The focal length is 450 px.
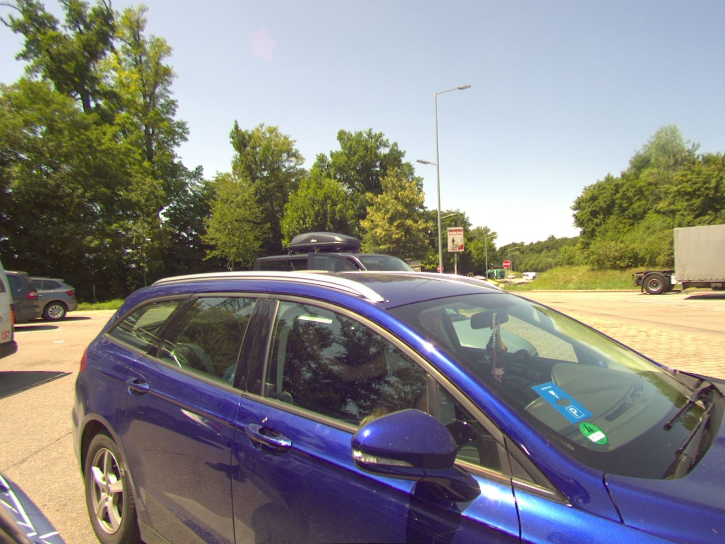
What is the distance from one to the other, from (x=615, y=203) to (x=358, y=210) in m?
35.2

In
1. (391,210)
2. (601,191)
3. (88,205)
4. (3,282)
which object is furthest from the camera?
(601,191)

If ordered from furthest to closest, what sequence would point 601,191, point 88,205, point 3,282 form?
point 601,191, point 88,205, point 3,282

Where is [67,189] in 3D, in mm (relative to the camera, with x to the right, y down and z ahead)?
(-16323, -4464, 25358)

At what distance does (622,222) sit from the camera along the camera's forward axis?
44067mm

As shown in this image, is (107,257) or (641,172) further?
(641,172)

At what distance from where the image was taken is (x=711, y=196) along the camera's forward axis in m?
33.9

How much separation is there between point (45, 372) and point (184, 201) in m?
34.1

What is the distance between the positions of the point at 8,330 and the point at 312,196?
2906 centimetres

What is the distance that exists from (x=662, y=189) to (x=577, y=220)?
35.8ft

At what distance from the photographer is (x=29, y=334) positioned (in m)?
12.6

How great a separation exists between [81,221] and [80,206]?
0.96 metres

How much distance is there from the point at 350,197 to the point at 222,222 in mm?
40324

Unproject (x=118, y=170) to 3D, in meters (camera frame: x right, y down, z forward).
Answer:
(-15.24, -6.15, 28.49)

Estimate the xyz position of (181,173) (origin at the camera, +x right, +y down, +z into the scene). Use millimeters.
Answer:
(-17169, -9072, 43132)

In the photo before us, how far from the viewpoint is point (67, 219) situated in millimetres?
29033

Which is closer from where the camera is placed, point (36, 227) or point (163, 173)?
point (36, 227)

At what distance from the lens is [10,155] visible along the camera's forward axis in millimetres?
25169

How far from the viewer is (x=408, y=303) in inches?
99.8

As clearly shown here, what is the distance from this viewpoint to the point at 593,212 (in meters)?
46.4

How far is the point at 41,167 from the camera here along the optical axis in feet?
90.6

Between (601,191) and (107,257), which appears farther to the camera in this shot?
(601,191)

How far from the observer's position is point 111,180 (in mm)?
28752
